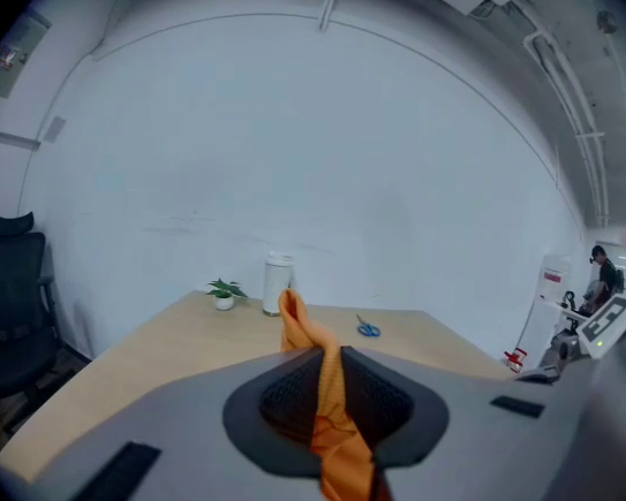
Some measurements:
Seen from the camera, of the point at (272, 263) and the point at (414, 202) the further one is the point at (414, 202).
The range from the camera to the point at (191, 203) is 55.7 centimetres.
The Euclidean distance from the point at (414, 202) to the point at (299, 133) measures 51.5 centimetres.
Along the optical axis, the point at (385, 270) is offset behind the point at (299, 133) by 8.9 centimetres.
